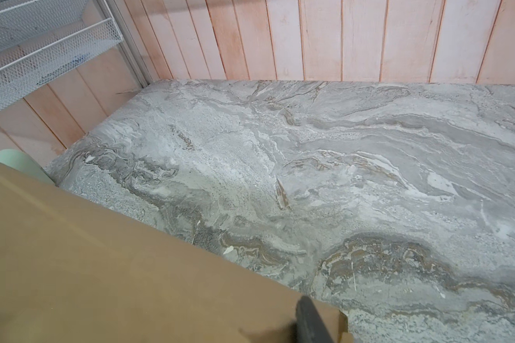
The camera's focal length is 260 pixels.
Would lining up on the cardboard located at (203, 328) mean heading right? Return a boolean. false
